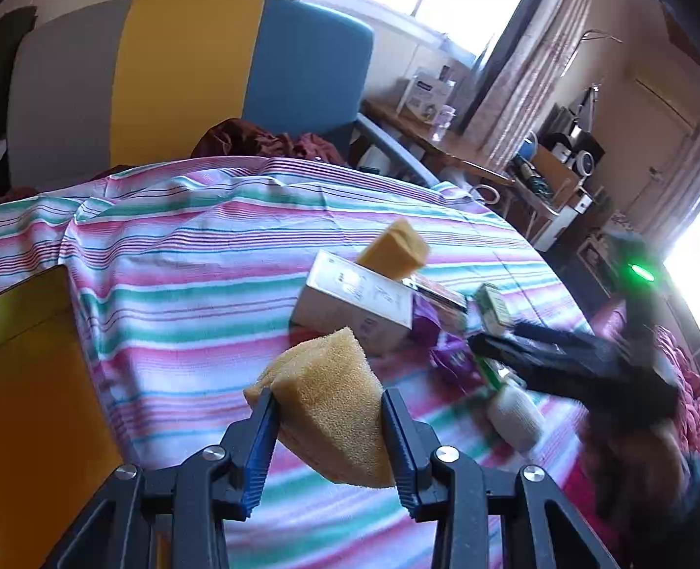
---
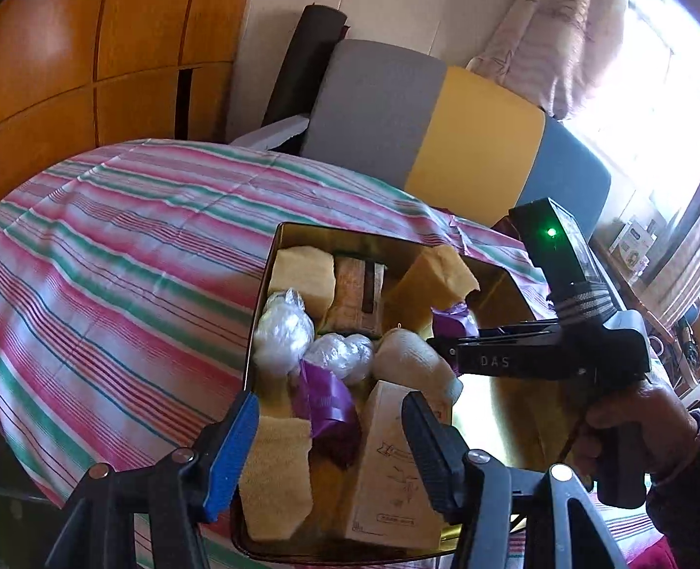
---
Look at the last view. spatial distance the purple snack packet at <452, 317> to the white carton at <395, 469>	133 mm
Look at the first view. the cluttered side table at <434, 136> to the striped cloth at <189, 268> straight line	1060 mm
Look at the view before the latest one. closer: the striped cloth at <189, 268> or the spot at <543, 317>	the striped cloth at <189, 268>
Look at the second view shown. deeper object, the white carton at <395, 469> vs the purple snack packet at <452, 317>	the purple snack packet
